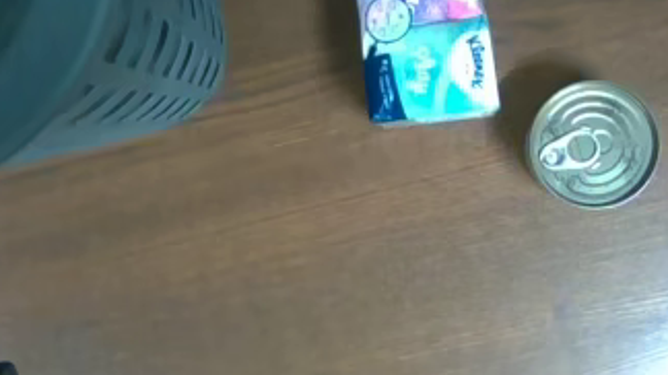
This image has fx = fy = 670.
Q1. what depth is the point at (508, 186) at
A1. 42.3 cm.

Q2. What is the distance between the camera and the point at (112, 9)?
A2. 16.5 cm.

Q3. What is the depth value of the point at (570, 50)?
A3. 41.5 cm.

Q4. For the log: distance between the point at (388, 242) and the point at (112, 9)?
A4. 29.5 cm.

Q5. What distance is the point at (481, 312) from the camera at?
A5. 42.8 cm.

